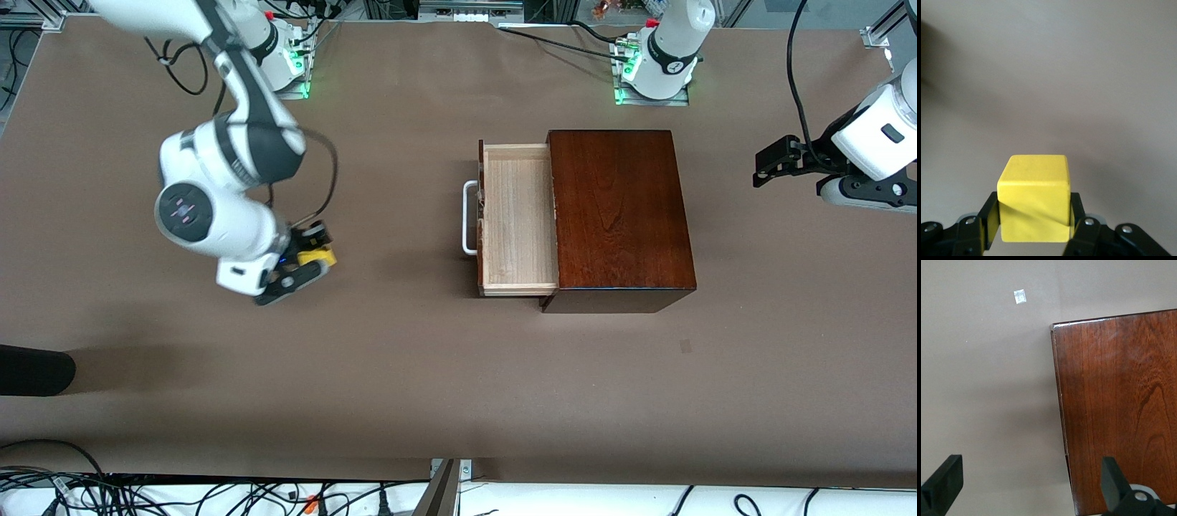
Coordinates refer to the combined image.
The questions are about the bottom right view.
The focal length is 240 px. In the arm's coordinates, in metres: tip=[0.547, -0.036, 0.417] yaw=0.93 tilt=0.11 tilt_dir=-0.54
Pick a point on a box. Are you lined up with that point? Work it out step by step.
Box: pixel (1137, 406)
Spot straight below the gripper: (1041, 364)
Offset right in the image ≈ 0.159 m
Offset up in the image ≈ -0.039 m
Image right, in the arm's axes = (cos(yaw), sin(yaw)) = (cos(0.93), sin(0.93)) = (0.598, 0.802)
Image up, in the arm's axes = (-sin(yaw), cos(yaw)) = (-0.802, 0.598)
Move = offset right × image right + offset up × image up = 0.159 × (0.598, 0.802) + (-0.039) × (-0.802, 0.598) = (0.126, 0.104) m
Target = tip + move = (0.547, -0.036) + (0.126, 0.104) = (0.673, 0.068) m
Length of the move = √(0.126² + 0.104²) = 0.163 m
Lined up (within 0.02 m)? 0.163 ≥ 0.02, so no
